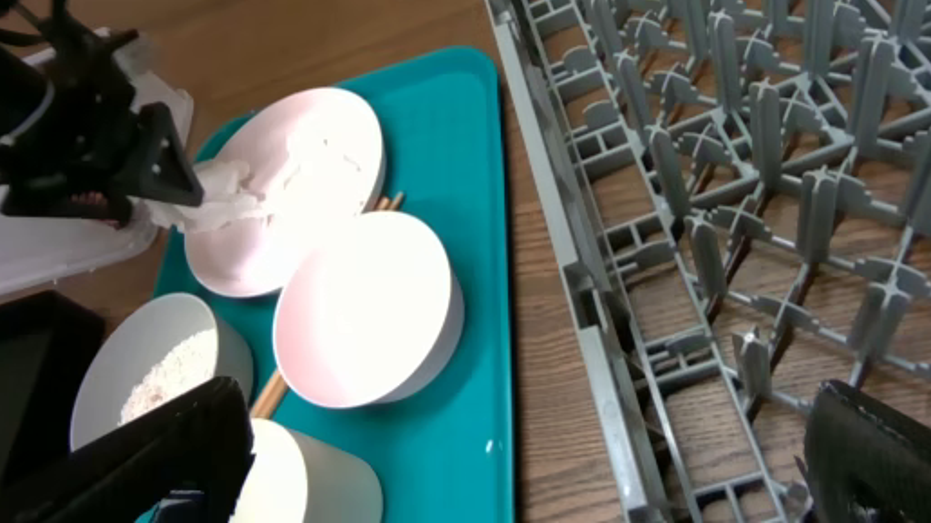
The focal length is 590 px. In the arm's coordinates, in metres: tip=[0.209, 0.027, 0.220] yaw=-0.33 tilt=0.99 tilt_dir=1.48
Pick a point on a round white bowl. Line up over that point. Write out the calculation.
Round white bowl: at (371, 308)
Going straight down, the gripper lands at: (659, 477)
Offset right in the picture ≈ -0.186 m
Offset up in the picture ≈ 0.107 m
Picture right, in the arm's axes = (cos(yaw), sin(yaw)) = (cos(-0.33), sin(-0.33)) = (0.946, -0.324)
Picture up, in the arm's axes = (-sin(yaw), cos(yaw)) = (0.324, 0.946)
Move = offset right * picture right + offset up * picture up = -0.186 * (0.946, -0.324) + 0.107 * (0.324, 0.946) = (-0.141, 0.161) m
Goal = tip + move = (0.209, 0.027) + (-0.141, 0.161) = (0.068, 0.188) m
Length of the move = sqrt((-0.141)^2 + 0.161^2) = 0.214 m
Lined up before moving (within 0.02 m)? 0.214 >= 0.02, so no
